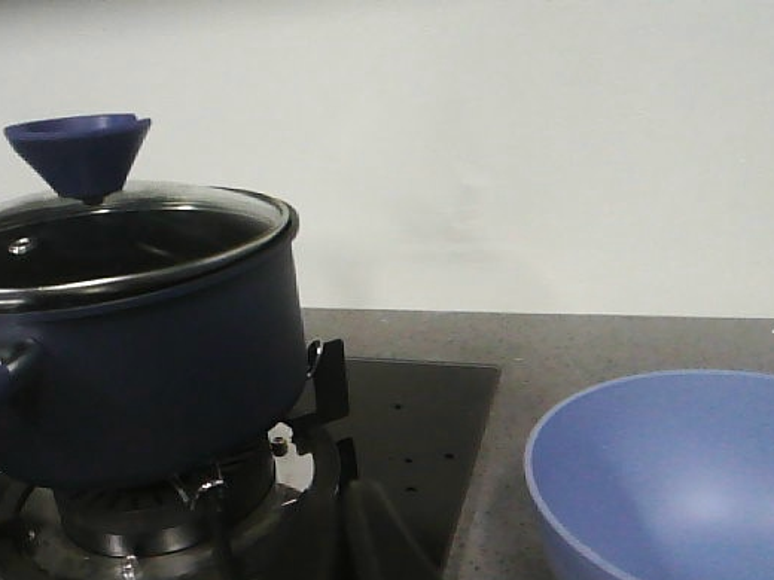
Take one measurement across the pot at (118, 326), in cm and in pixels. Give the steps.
Real size ≈ 16.4 cm
Edges: (86, 118), (86, 487)
Size in pixels = 487 - 118 = 369 px
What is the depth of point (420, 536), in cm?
34.4
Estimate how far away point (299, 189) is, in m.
0.600
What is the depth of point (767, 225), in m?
0.517
